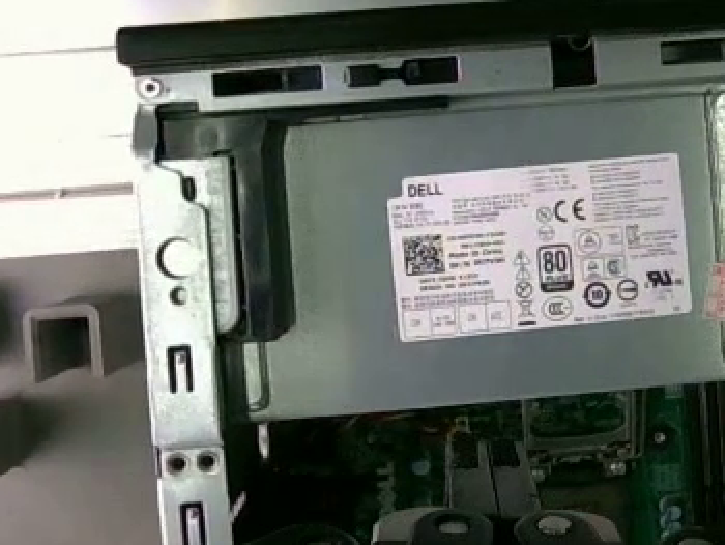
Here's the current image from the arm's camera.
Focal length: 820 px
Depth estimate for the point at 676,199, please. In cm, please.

I'd estimate 20.9 cm.

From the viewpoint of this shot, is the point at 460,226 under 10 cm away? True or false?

false

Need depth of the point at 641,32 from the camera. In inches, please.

7.7 in, roughly.

